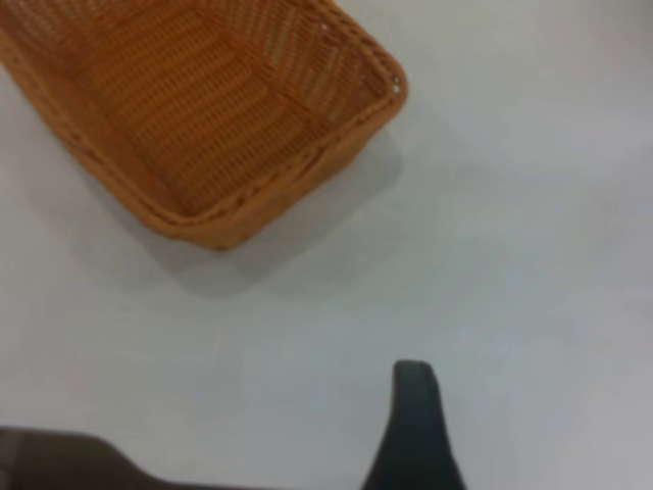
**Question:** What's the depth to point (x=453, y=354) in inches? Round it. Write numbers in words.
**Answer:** Seventeen inches.

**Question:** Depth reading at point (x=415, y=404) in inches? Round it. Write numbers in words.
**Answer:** Four inches.

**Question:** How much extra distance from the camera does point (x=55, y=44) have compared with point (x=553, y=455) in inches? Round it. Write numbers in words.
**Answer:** Four inches.

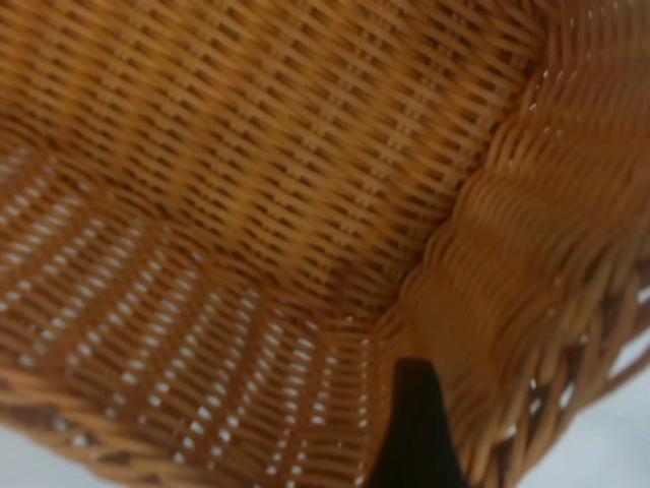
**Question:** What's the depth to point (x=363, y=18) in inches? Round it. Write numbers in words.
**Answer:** Eight inches.

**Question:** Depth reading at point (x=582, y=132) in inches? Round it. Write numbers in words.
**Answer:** Seven inches.

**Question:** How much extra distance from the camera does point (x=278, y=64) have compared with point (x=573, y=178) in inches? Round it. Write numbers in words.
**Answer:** Two inches.

